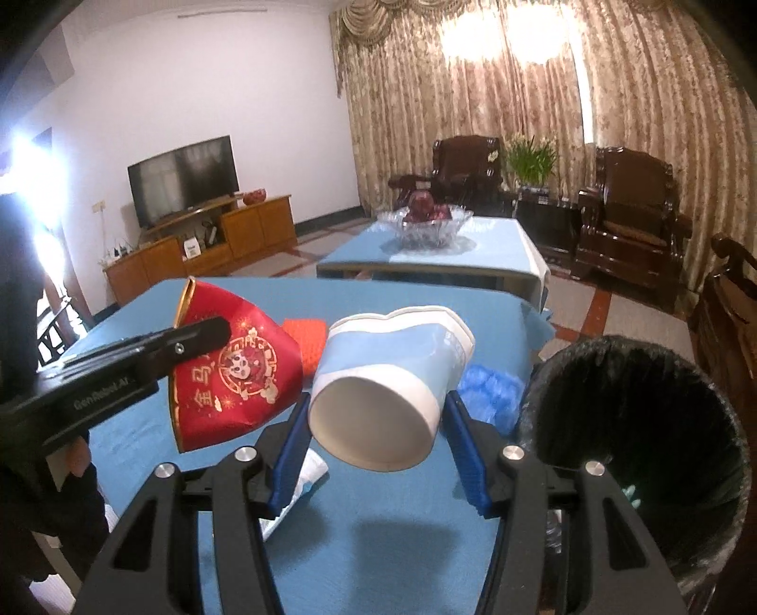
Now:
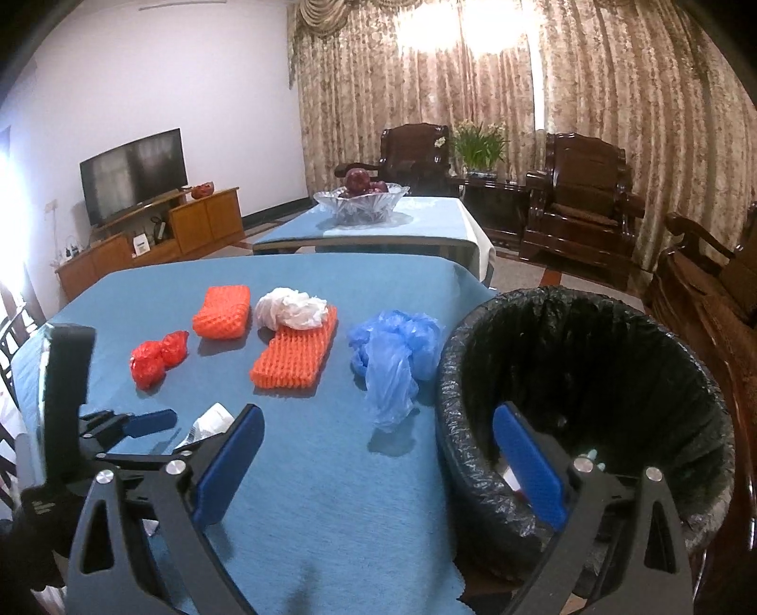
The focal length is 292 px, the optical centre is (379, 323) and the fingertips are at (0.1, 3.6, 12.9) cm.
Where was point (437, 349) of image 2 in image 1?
[517, 406]
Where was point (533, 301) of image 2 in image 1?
[597, 352]
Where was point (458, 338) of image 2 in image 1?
[534, 394]
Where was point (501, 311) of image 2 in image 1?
[569, 364]
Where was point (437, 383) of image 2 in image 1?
[515, 439]
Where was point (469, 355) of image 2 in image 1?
[543, 410]
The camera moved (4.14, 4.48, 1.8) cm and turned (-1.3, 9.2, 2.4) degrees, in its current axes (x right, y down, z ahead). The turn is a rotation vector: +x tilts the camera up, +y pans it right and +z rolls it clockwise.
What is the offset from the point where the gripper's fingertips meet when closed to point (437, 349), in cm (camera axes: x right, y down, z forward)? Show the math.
Match in image 1: (517, 406)
Lens distortion: too large to triangulate
Depth: about 23.8 cm
Right of the camera: about 4.9 cm
Down from the camera: about 2.2 cm
From the fingertips = (right, down, depth) - fingertips = (4.9, 2.2, 23.8) - (0.1, 3.6, 12.9) = (4.8, -1.4, 10.9) cm
Between the fingers? no
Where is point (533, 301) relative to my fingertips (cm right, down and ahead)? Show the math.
Match in image 1: (597, 352)
Lens distortion: too large to triangulate
Depth: about 31.5 cm
Right of the camera: about 18.6 cm
Down from the camera: about -2.6 cm
From the fingertips = (right, down, depth) - fingertips = (18.6, -2.6, 31.5) - (0.1, 3.6, 12.9) = (18.5, -6.2, 18.6) cm
Between the fingers? no
